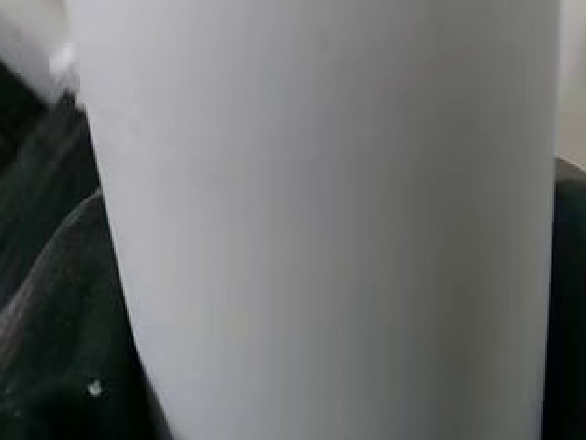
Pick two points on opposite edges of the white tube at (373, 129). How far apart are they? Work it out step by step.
True size ≈ 3.5 cm
Opposite edges: (94, 129), (551, 129)
Apparent size = 551 − 94 = 457 px
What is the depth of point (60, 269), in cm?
6.6
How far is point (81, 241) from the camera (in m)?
0.069
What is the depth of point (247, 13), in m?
0.052
